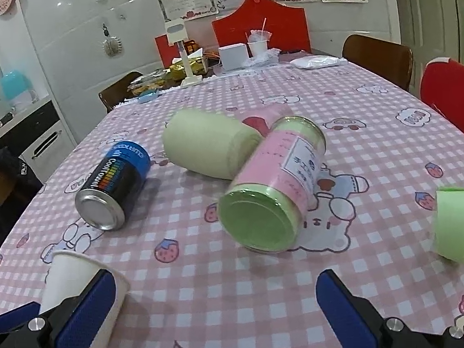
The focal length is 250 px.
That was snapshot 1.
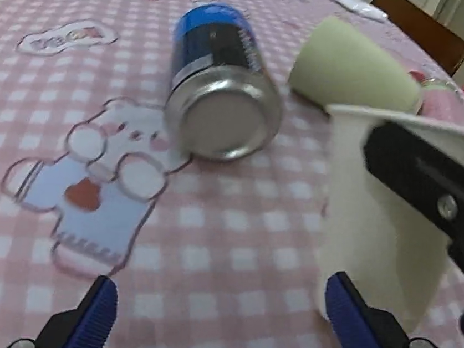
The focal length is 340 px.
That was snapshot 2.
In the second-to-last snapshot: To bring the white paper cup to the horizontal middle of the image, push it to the right.
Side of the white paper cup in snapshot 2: right.
